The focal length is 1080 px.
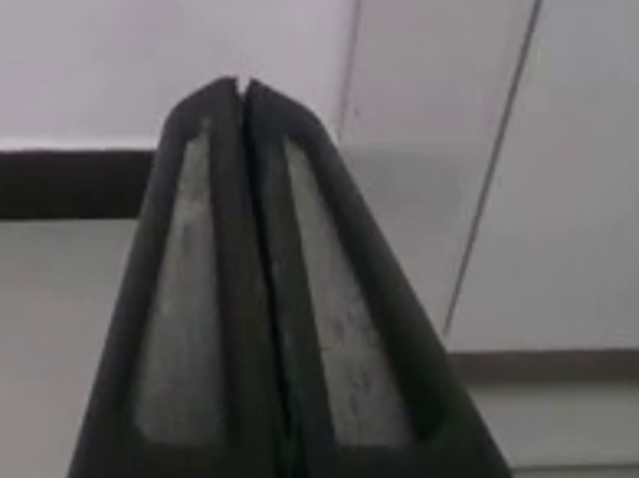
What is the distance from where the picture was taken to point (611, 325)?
0.543 meters

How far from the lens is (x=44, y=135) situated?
0.649m

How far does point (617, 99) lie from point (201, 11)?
267 mm

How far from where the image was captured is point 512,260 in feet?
1.622

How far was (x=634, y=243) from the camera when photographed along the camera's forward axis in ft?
1.649

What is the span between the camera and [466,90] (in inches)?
17.99

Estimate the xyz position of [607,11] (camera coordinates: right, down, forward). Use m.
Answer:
(0.104, -0.084, 0.407)

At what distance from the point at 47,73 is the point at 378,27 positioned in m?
0.199

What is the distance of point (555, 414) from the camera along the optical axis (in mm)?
641

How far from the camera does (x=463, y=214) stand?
1.548 feet

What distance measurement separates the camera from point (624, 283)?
52.2cm

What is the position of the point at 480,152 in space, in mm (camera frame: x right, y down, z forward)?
(63, -36, 448)

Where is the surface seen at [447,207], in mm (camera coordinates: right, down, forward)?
(54, -14, 486)

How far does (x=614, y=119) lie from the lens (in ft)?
1.466
